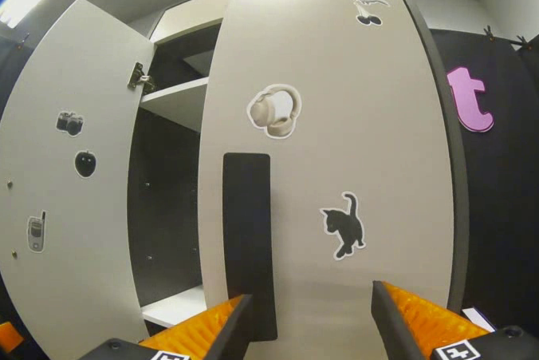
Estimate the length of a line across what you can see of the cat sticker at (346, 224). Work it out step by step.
Real size ≈ 3.5 cm
Opposite edges: (323, 230), (361, 221)
Apparent size = √((361 − 323)² + (230 − 221)²) = 39 px
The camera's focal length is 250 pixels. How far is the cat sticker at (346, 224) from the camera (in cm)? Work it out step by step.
Depth = focal length × real size ÷ apparent size = 250 × 3.5 ÷ 39 = 22.4 cm
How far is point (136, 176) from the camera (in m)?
0.37
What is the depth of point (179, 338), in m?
0.09
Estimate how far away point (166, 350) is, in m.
0.07
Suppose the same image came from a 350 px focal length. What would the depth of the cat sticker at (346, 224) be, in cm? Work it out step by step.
Depth = focal length × real size ÷ apparent size = 350 × 3.5 ÷ 39 = 31.4 cm
